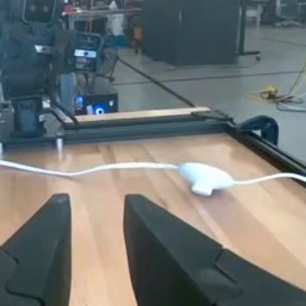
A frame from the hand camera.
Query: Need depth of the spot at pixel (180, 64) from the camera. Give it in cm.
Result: about 535.6 cm
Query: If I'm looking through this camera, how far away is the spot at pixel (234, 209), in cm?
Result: about 54.5 cm
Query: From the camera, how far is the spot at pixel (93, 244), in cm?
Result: about 45.2 cm
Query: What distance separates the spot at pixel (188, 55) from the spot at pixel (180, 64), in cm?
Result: about 14.0 cm
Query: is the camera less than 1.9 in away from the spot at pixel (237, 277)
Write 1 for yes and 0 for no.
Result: 0
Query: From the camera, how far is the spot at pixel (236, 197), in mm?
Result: about 576 mm
